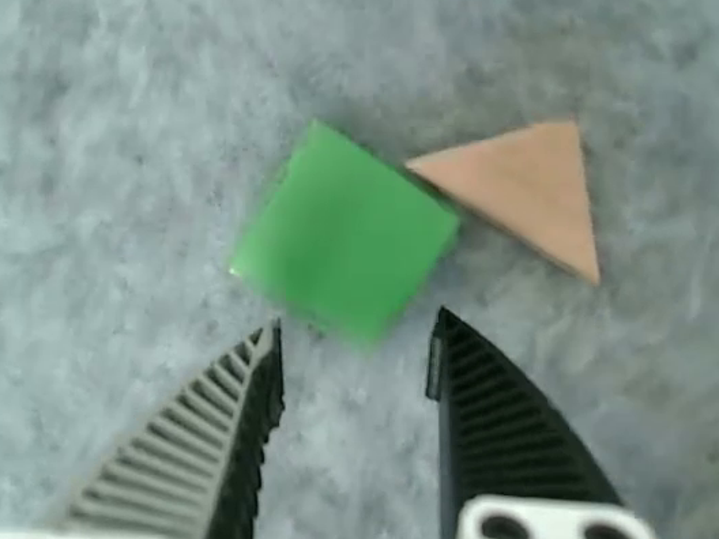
The depth of the tan triangle seen at x=520, y=189 is 12 cm.
The range from the camera to the spot at pixel x=553, y=83 is 13 cm.
The distance between the camera and the green square seen at x=343, y=233 comes out to 12 cm.
The estimated depth of the spot at pixel x=158, y=195 from the camera is 13 cm.
